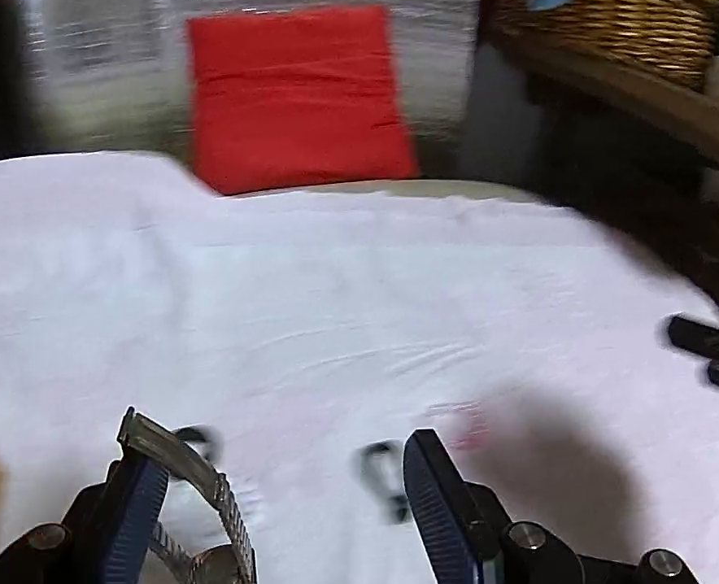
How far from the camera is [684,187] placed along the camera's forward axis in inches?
33.70

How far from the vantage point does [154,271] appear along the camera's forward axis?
1.738ft

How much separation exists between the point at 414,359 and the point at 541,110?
0.97 m

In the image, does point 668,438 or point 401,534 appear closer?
point 401,534

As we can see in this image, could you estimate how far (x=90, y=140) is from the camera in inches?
37.76

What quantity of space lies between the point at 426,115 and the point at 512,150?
26.1 centimetres

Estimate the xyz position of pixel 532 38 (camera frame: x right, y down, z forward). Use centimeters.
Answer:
(32.3, -44.7, 77.3)

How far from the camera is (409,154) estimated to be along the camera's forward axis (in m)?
0.94

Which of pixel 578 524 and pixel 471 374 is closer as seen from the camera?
pixel 578 524

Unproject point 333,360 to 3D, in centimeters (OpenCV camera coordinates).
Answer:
(-2.2, 5.9, 42.9)

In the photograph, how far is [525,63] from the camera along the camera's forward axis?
3.105 feet

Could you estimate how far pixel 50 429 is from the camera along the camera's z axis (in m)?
0.33

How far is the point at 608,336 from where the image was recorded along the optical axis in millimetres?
493

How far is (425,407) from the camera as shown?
390mm

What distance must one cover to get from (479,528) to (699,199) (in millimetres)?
1024

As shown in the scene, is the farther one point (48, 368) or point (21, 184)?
point (21, 184)

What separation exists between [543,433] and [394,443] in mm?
127

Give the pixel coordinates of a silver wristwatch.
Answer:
(212,535)
